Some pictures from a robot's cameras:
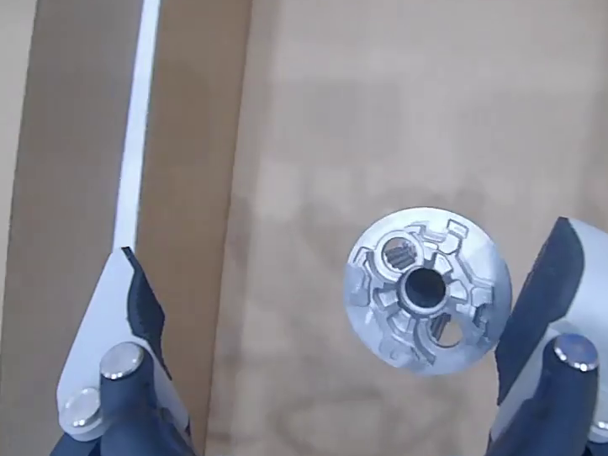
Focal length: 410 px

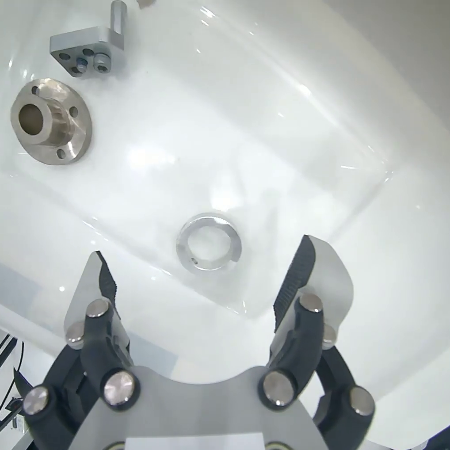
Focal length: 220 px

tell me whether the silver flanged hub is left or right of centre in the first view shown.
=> right
